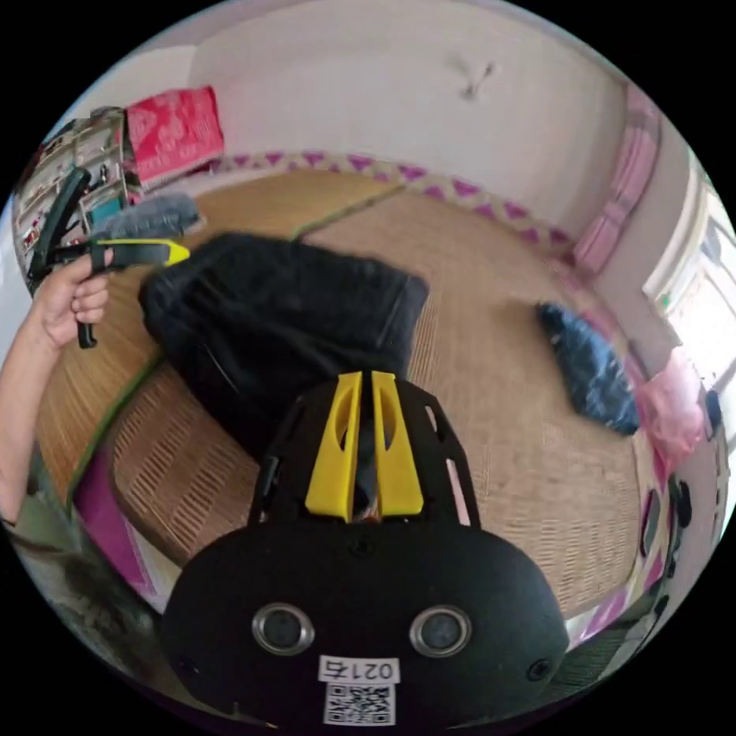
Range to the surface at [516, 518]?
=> 10.1 inches
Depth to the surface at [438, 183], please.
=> 62.6 inches
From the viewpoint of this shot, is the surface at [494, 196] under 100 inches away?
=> yes
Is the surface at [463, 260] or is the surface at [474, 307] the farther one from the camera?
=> the surface at [463, 260]
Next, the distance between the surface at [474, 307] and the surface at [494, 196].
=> 74.3 inches
